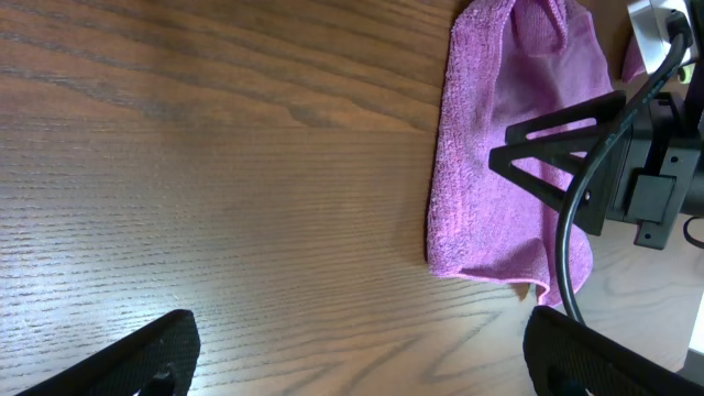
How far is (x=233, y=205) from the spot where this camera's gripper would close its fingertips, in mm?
144

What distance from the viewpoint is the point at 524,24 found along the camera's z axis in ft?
0.91

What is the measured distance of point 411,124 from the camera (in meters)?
0.27

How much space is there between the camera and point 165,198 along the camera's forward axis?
197 mm

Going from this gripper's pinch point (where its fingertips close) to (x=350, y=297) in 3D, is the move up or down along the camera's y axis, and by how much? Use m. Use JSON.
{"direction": "down", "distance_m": 0.042}

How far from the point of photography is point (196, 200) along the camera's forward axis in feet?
0.67

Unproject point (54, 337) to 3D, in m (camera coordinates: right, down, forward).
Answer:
(-0.157, 0.072, 0.184)

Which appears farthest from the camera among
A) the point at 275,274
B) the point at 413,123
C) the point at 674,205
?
the point at 413,123

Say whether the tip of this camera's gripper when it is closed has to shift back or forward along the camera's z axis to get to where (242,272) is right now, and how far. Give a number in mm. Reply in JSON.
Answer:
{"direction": "forward", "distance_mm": 132}

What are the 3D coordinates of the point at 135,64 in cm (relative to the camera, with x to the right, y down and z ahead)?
(-11.0, -6.7, 17.8)

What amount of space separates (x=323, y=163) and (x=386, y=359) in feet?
0.59

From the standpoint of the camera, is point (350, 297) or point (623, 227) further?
point (623, 227)

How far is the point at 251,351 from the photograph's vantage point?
242 millimetres

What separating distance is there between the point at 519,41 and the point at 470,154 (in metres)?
0.11

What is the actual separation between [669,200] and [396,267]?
0.18 meters

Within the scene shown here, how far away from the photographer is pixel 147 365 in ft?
0.25

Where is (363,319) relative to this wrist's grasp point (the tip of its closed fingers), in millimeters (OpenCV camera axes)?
(8, 63, 189)

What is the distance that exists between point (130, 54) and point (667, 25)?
0.27 meters

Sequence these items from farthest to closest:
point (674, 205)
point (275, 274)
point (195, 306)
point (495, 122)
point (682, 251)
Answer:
1. point (682, 251)
2. point (495, 122)
3. point (275, 274)
4. point (195, 306)
5. point (674, 205)

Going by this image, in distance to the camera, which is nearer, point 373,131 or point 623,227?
point 373,131

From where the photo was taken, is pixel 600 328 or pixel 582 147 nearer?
pixel 582 147

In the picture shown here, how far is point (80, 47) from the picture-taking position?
0.17 metres

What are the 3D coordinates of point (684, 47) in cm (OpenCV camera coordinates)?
(15.5, -7.1, 16.7)

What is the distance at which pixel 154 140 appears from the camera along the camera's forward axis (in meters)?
0.19

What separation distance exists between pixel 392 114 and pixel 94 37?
0.580 ft

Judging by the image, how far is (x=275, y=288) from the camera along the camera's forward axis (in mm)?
241

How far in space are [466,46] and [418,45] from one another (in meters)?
0.04
